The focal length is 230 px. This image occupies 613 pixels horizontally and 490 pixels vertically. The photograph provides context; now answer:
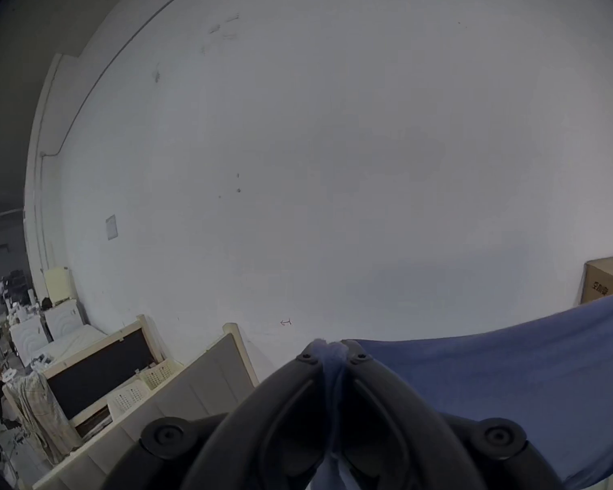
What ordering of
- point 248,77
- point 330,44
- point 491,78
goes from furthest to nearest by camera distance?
point 248,77
point 330,44
point 491,78

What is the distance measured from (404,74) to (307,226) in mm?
630

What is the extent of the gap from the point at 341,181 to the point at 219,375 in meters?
0.885

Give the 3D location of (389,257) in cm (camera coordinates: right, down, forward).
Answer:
(26.9, 4.0, 71.4)

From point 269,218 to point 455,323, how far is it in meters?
0.776

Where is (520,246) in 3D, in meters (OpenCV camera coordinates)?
(0.702, 0.004, 0.537)

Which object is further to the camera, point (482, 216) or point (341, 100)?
point (341, 100)

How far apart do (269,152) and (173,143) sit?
0.591 m

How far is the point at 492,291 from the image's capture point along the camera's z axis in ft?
1.961

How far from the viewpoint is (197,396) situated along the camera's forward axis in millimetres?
677

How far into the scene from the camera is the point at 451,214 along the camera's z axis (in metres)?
0.617

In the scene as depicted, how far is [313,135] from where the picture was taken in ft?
2.398

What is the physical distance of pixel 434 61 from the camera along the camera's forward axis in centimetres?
52.5

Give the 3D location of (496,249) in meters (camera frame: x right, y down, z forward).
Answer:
(0.613, 0.016, 0.575)

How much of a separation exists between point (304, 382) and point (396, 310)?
753mm

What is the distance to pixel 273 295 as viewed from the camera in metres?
0.903

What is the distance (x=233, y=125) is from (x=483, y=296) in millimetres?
1147

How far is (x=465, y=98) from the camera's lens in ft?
1.705

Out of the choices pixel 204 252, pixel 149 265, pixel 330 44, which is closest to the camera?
pixel 330 44

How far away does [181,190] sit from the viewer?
0.991 meters

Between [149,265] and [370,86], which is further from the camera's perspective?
[149,265]

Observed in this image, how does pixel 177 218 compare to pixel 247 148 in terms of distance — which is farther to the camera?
pixel 177 218

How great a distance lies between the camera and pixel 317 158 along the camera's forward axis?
0.741 meters
